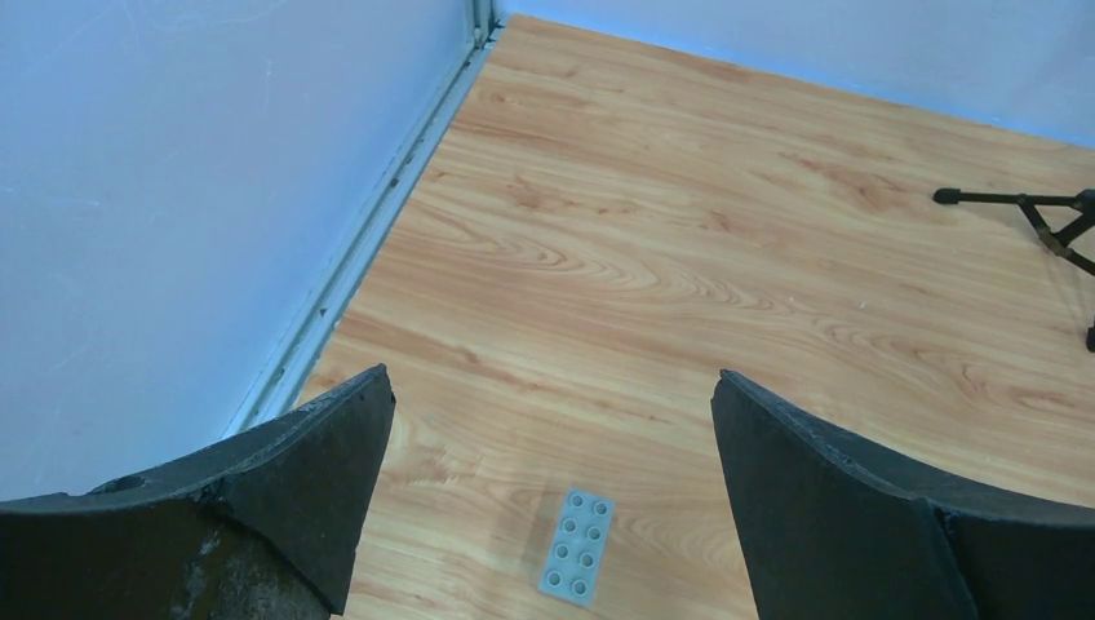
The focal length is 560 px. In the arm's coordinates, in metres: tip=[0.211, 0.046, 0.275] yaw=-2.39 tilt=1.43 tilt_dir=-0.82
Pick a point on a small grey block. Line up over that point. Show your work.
Small grey block: pixel (576, 547)
Going straight down, the gripper lands at: (536, 545)
Offset right in the picture ≈ 0.025 m
Offset up in the picture ≈ -0.007 m
Picture right, in the arm's axes = (cos(yaw), sin(yaw)) = (cos(-2.39), sin(-2.39)) = (-0.731, -0.683)
Picture up, in the arm's axes = (-sin(yaw), cos(yaw)) = (0.683, -0.731)
Move = offset right × picture right + offset up × picture up = 0.025 × (-0.731, -0.683) + (-0.007) × (0.683, -0.731) = (-0.023, -0.012) m
Goal = tip + move = (0.211, 0.046) + (-0.023, -0.012) = (0.188, 0.034) m
Length of the move = √((-0.023)² + (-0.012)²) = 0.026 m
Lined up before the move (within 0.02 m)? 0.026 ≥ 0.02, so no
